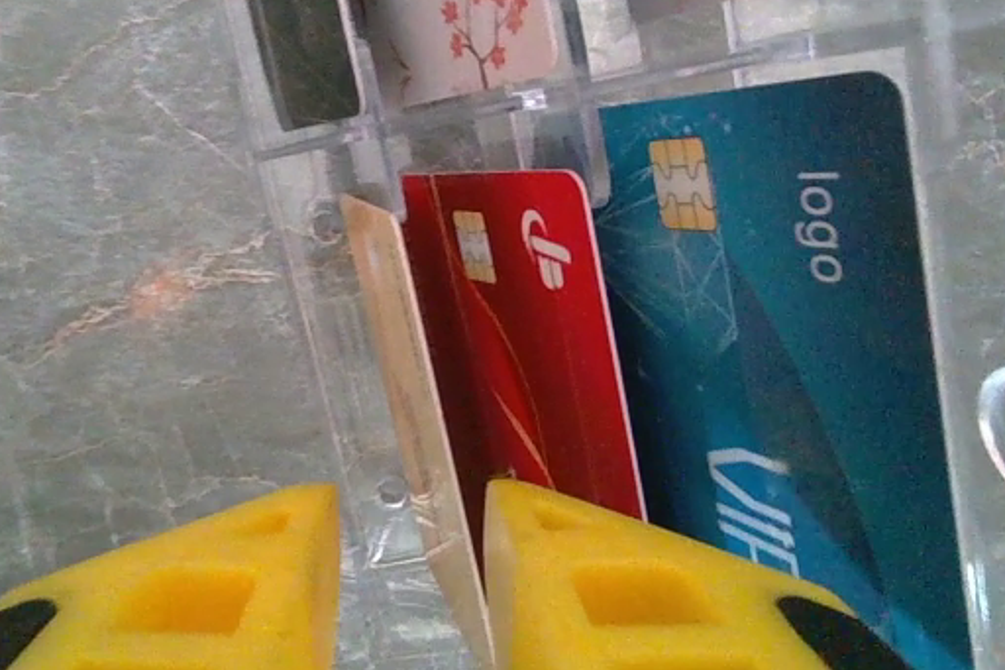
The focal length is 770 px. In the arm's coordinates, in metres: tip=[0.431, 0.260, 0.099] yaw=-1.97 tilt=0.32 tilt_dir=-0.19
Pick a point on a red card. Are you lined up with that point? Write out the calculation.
Red card: at (501, 242)
Where the gripper would land: (428, 396)
Error right in the image ≈ 0.011 m
Error up in the image ≈ 0.032 m
Image right, in the arm's axes = (cos(yaw), sin(yaw)) = (cos(-1.97), sin(-1.97)) = (-0.389, -0.921)
Image up, in the arm's axes = (-sin(yaw), cos(yaw)) = (0.921, -0.389)
Move = error right × image right + error up × image up = 0.011 × (-0.389, -0.921) + 0.032 × (0.921, -0.389) = (0.025, -0.023) m
Goal = tip + move = (0.431, 0.260) + (0.025, -0.023) = (0.456, 0.237) m
Length of the move = √(0.025² + (-0.023)²) = 0.034 m
Lined up (within 0.02 m)? 0.034 ≥ 0.02, so no
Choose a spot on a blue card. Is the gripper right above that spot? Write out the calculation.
Blue card: at (758, 223)
Where the gripper would land: (428, 396)
Error right in the image ≈ 0.036 m
Error up in the image ≈ 0.037 m
Image right, in the arm's axes = (cos(yaw), sin(yaw)) = (cos(-1.97), sin(-1.97)) = (-0.389, -0.921)
Image up, in the arm's axes = (-sin(yaw), cos(yaw)) = (0.921, -0.389)
Move = error right × image right + error up × image up = 0.036 × (-0.389, -0.921) + 0.037 × (0.921, -0.389) = (0.020, -0.048) m
Goal = tip + move = (0.431, 0.260) + (0.020, -0.048) = (0.451, 0.212) m
Length of the move = √(0.020² + (-0.048)²) = 0.052 m
Lined up (within 0.02 m)? 0.052 ≥ 0.02, so no
